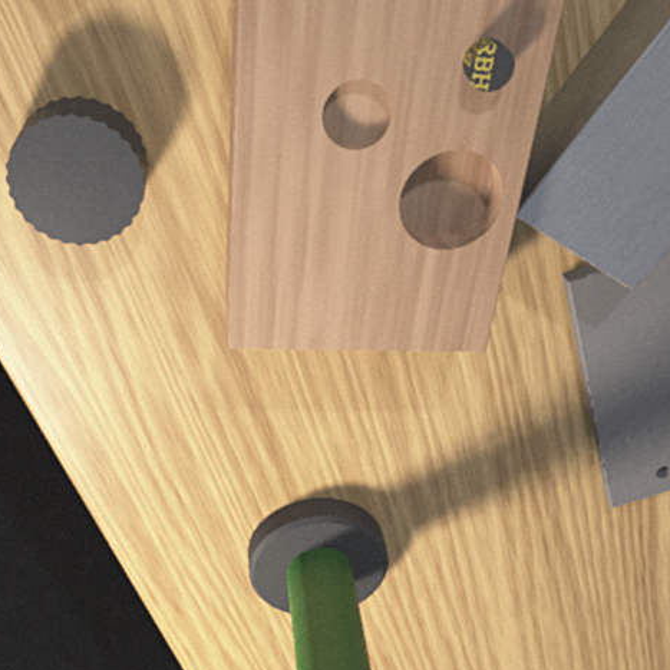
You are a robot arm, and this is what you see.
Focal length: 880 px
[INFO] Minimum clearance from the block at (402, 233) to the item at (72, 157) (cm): 3.9
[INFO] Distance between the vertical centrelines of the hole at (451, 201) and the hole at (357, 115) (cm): 5.8
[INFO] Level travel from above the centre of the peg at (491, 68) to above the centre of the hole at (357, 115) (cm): 5.4
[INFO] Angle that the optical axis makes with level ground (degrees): 58
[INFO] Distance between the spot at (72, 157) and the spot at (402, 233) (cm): 15.0
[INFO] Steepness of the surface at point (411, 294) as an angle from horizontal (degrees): 0
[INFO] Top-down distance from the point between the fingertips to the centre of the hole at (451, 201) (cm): 11.3
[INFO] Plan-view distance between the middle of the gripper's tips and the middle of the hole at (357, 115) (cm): 5.7
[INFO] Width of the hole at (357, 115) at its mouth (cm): 2.9
